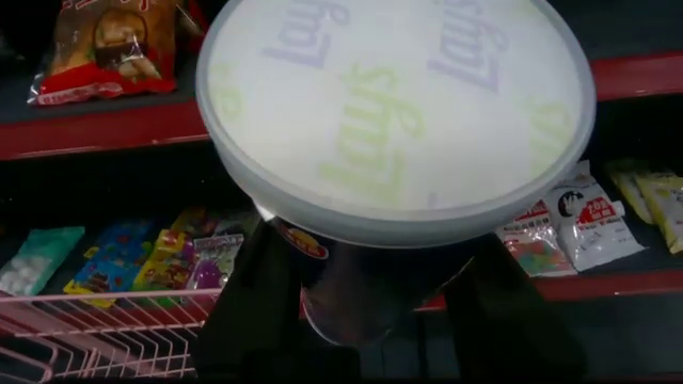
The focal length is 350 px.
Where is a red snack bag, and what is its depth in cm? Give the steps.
Location: (114, 33)
Opposite edges: (54, 52), (174, 52)
Apparent span = 174 − 54 = 120 px
Real span ≈ 14.2 cm
Distance = focal length × real span / apparent span = 350 × 14.2 / 120 = 41.4 cm
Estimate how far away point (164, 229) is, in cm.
78.1
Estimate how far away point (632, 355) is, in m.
0.896
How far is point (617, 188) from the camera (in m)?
0.757
